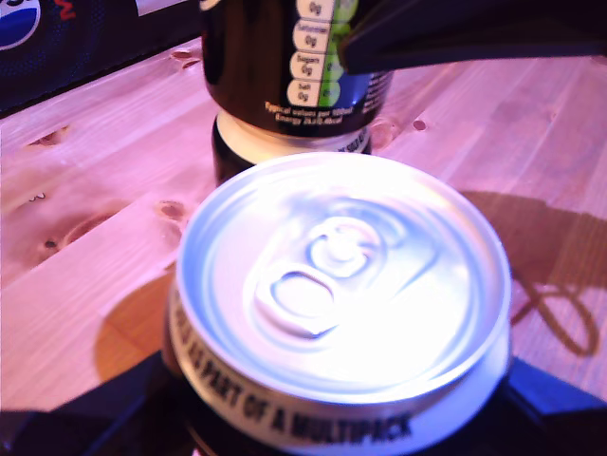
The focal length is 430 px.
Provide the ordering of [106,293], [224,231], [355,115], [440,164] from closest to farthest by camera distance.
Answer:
1. [224,231]
2. [355,115]
3. [106,293]
4. [440,164]

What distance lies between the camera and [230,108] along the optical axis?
14.3 cm

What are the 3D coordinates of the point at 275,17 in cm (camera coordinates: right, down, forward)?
(-0.9, -5.8, 11.5)

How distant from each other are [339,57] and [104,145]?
0.780 feet

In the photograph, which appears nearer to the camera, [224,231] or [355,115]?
[224,231]

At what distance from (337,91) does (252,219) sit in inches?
2.02

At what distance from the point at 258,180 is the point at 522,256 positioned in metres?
0.223

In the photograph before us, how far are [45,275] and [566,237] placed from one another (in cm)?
32.0

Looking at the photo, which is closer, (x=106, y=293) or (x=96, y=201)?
(x=106, y=293)

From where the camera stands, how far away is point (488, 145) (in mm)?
350

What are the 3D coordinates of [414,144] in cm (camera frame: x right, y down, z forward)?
(8.3, -7.0, 34.1)

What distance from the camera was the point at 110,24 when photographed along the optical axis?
334 millimetres

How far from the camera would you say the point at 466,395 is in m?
0.077

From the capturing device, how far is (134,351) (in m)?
0.210

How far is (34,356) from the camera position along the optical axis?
20.3cm

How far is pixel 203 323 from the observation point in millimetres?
83

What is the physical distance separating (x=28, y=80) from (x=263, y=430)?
334mm

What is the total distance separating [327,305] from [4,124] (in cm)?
31.9

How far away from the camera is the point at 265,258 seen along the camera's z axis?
0.100 metres

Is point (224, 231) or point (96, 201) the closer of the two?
point (224, 231)

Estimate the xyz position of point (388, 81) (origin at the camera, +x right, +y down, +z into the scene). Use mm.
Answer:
(26, -51, 143)

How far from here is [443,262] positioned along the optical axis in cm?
9.9

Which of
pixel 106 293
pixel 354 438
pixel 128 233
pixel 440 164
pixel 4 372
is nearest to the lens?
pixel 354 438
